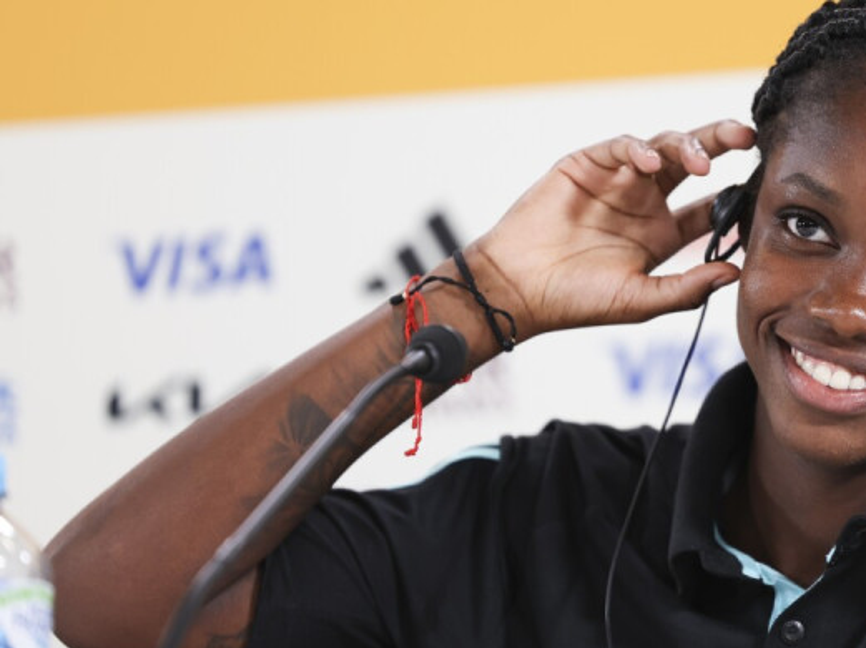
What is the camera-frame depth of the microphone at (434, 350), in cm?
196.6
